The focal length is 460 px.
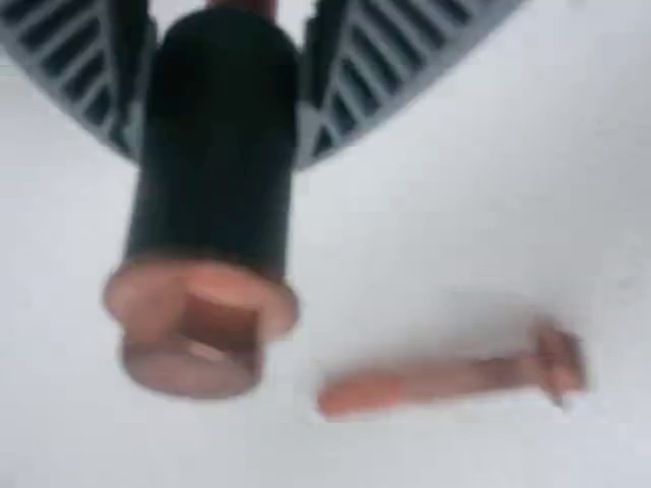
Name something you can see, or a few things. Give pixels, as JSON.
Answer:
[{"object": "black sleeve", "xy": [215, 153]}, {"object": "loose copper bolt", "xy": [448, 379]}]

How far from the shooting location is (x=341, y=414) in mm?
212

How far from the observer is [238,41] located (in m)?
0.121

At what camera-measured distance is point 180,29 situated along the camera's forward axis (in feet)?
0.402

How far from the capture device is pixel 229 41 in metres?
0.120

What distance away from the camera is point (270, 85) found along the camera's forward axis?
4.68 inches

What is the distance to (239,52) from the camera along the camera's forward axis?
119mm

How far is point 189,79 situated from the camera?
0.114 meters

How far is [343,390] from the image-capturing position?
218 mm
